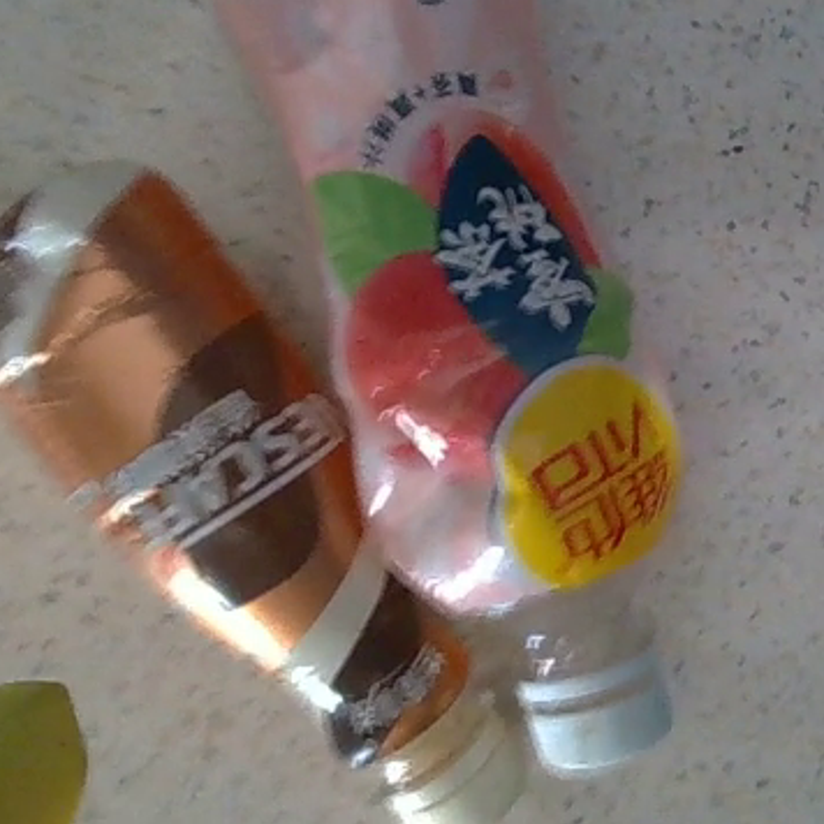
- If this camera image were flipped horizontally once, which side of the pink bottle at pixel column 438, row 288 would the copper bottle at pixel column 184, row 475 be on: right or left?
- right
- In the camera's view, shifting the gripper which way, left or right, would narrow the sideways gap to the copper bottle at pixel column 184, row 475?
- left
